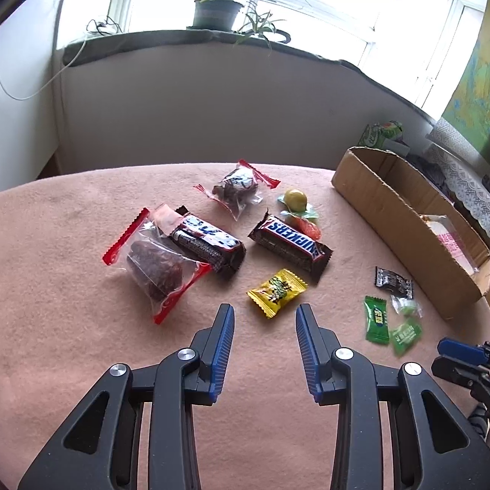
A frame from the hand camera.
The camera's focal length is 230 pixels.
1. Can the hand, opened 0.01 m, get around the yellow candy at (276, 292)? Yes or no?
no
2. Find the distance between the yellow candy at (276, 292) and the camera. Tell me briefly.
It's roughly 0.178 m from the lens.
